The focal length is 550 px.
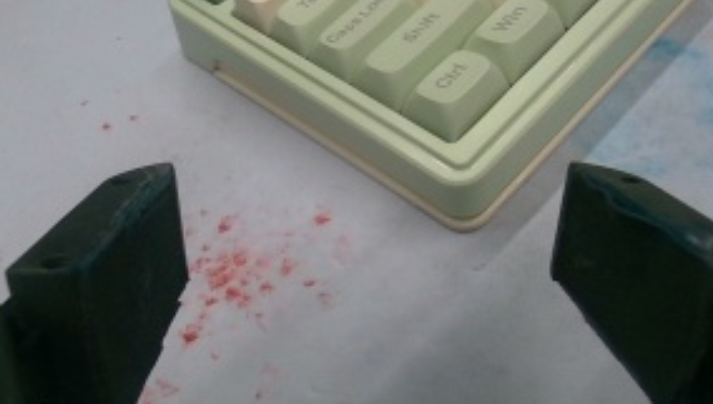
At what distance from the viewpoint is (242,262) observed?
160 millimetres

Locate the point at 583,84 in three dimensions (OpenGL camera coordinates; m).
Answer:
(0.059, 0.030, -0.145)

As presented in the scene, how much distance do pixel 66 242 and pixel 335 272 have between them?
0.082 meters

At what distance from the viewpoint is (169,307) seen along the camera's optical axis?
10.0 centimetres

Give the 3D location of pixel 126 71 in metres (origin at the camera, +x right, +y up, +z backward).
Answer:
(-0.098, 0.056, -0.232)

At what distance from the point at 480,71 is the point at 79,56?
198mm

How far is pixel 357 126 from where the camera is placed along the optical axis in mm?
149

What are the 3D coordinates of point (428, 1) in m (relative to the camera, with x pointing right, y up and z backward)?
(0.021, 0.058, -0.162)

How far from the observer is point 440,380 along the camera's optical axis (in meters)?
0.126

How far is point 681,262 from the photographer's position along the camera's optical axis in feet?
0.253

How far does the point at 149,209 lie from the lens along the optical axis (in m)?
0.093

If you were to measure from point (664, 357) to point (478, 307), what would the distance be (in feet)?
0.182

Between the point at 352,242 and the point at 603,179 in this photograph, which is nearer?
the point at 603,179

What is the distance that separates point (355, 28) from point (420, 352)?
0.091 meters

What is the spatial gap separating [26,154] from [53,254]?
0.574 ft

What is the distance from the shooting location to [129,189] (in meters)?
0.095

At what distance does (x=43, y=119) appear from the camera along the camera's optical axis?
229mm

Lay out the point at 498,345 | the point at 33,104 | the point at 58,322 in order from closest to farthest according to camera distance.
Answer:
the point at 58,322
the point at 498,345
the point at 33,104

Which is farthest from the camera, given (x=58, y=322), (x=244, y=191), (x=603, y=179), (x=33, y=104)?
(x=33, y=104)

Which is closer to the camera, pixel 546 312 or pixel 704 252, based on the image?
pixel 704 252

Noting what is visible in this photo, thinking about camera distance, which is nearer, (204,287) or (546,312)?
(546,312)

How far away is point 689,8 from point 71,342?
18.6 centimetres

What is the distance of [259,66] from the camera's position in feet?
0.564
